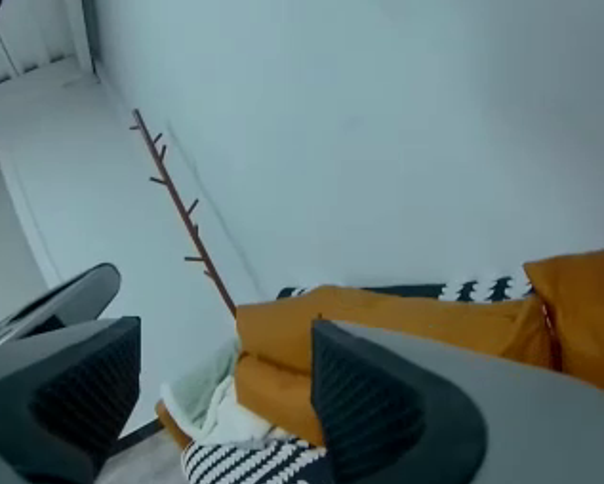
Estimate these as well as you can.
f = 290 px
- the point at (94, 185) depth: 1.75 metres
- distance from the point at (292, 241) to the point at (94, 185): 1.71 metres
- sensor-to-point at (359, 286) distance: 0.89 metres
